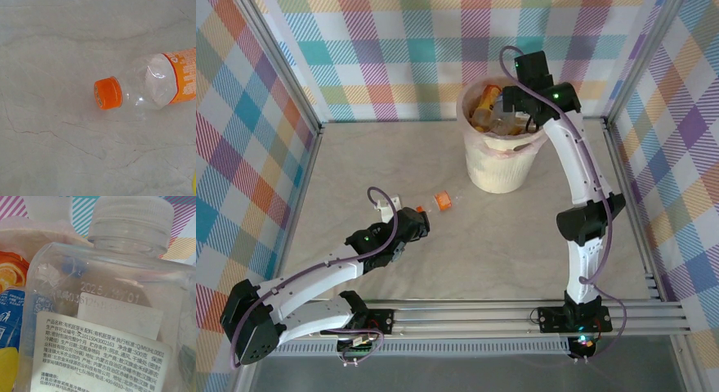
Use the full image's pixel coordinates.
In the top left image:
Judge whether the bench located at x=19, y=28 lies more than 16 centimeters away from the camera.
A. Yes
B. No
A. Yes
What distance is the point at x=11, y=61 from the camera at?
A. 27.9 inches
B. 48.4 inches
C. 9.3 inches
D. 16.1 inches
C. 9.3 inches
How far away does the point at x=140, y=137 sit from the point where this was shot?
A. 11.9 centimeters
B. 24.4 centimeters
B. 24.4 centimeters
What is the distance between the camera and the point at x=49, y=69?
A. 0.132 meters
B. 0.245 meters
B. 0.245 meters
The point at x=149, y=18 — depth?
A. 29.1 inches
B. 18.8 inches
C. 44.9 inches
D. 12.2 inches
D. 12.2 inches
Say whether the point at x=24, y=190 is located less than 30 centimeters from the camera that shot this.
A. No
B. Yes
B. Yes
